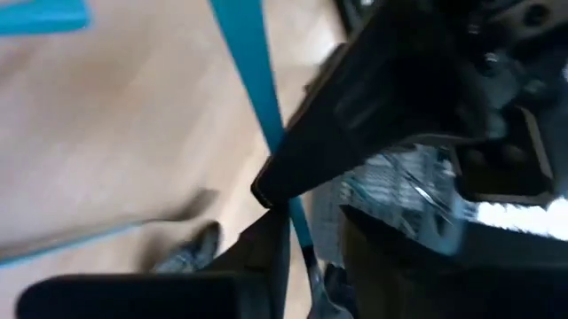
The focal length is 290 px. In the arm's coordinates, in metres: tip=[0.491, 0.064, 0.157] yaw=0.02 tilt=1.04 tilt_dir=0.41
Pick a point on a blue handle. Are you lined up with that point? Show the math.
Blue handle: at (38, 17)
Where the gripper would land, going straight down: (105, 185)
Offset right in the picture ~ -0.038 m
Offset up in the picture ~ 0.096 m
Picture right, in the arm's axes = (cos(yaw), sin(yaw)) = (cos(0.02), sin(0.02)) = (1.000, 0.020)
Picture up, in the arm's axes = (-sin(yaw), cos(yaw)) = (-0.020, 1.000)
Move = offset right * picture right + offset up * picture up = -0.038 * (1.000, 0.020) + 0.096 * (-0.020, 1.000) = (-0.040, 0.095) m
Target = tip + move = (0.491, 0.064) + (-0.040, 0.095) = (0.451, 0.159) m
Length of the move = sqrt((-0.040)**2 + 0.095**2) = 0.103 m
Lined up (within 0.02 m)? 0.103 >= 0.02, so no
